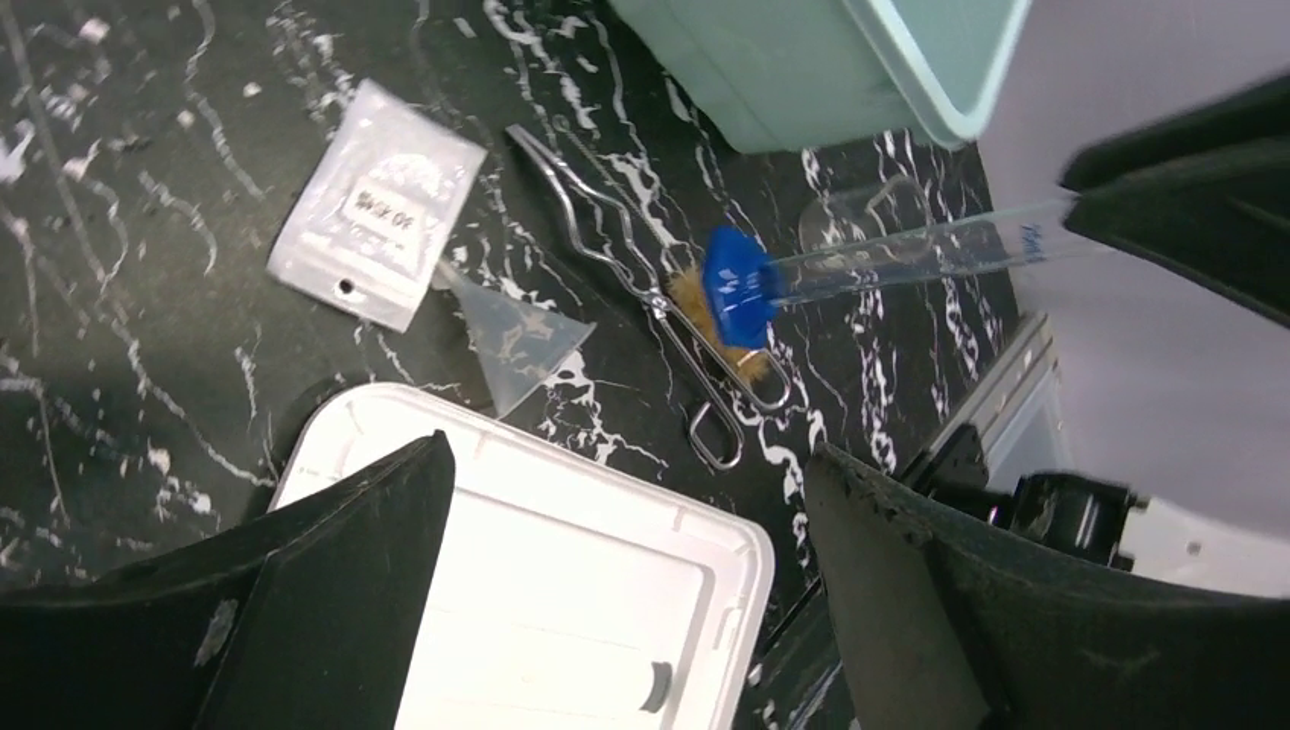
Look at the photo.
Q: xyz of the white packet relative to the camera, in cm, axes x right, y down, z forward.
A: (-10.6, -7.3, 27.6)
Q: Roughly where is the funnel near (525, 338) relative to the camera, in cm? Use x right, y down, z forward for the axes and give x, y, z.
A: (-5.4, -1.7, 33.0)
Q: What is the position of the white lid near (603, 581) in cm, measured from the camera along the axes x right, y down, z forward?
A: (-1.6, 11.4, 35.8)
